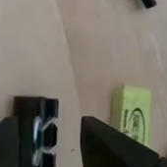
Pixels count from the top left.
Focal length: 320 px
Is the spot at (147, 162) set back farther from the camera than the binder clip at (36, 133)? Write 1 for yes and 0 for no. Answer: 0
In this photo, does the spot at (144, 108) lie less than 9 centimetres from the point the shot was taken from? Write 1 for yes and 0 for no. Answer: 0
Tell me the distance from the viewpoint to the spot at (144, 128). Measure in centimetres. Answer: About 19.2 centimetres from the camera.
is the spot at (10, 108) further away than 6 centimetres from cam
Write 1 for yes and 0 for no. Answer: 1
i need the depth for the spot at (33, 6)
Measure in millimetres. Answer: Its depth is about 146 millimetres.
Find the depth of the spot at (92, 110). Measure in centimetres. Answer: Somewhere near 16.7 centimetres.
